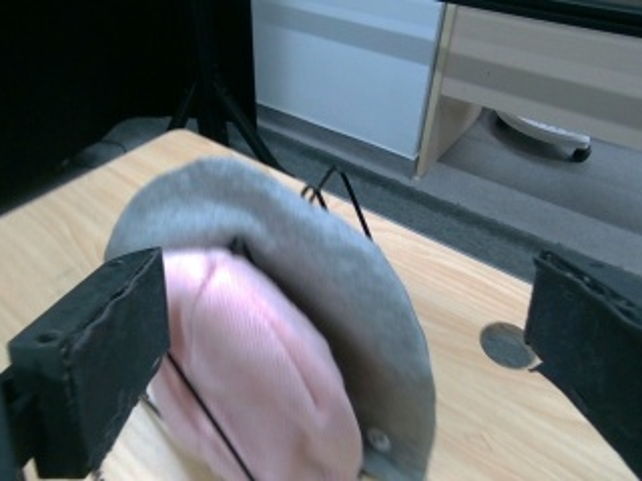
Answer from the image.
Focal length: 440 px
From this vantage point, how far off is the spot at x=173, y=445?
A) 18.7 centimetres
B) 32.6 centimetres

B

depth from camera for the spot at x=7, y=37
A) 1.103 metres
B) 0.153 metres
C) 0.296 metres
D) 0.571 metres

A

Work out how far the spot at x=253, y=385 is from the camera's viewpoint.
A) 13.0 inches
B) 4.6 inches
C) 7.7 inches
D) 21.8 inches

C

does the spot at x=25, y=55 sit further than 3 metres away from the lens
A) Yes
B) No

B

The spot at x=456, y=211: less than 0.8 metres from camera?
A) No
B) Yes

A

